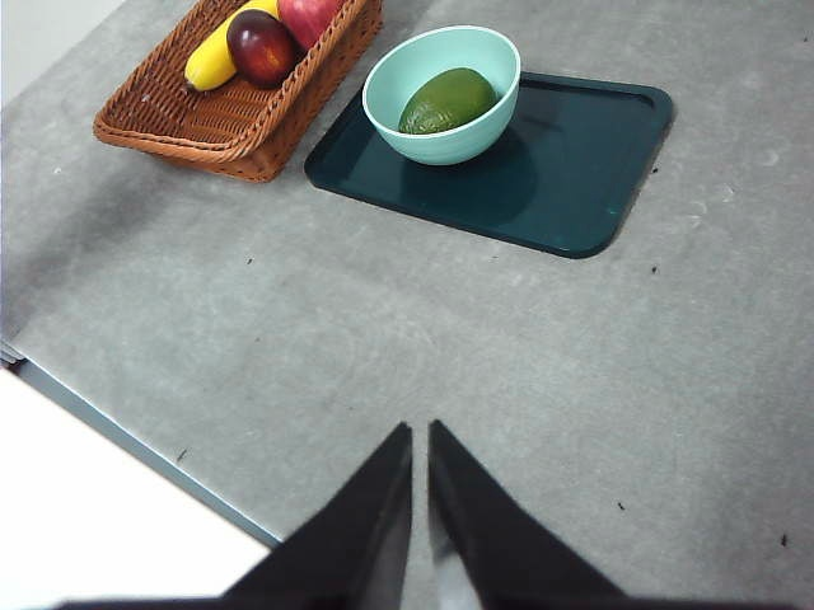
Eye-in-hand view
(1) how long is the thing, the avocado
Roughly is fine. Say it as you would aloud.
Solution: Seven centimetres.
